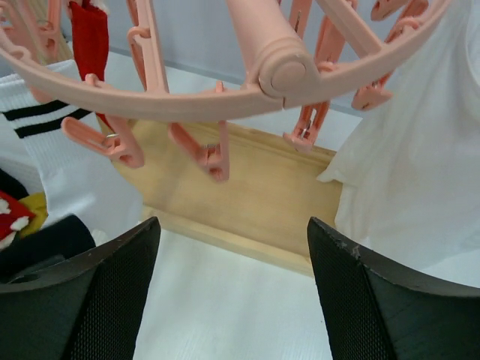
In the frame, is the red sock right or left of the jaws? left
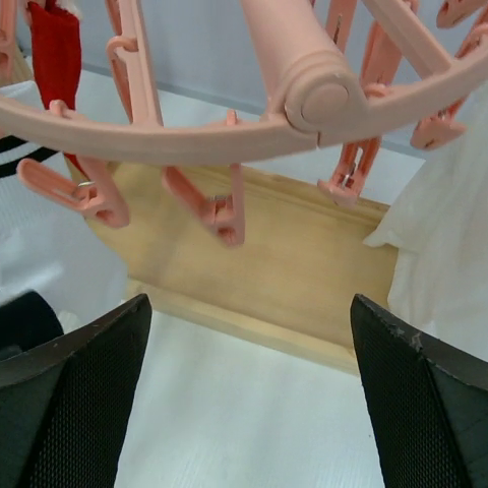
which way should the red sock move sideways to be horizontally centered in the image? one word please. right
